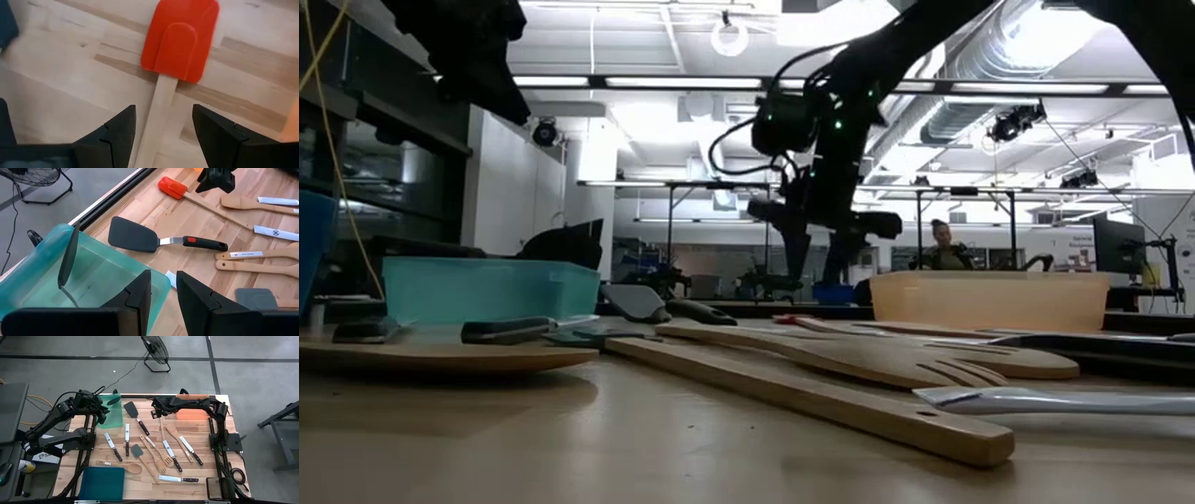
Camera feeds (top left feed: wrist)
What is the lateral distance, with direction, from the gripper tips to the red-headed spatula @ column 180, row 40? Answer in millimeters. That's 16 millimeters to the right.
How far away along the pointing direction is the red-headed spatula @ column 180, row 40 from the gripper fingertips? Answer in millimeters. 54 millimeters from the fingertips.
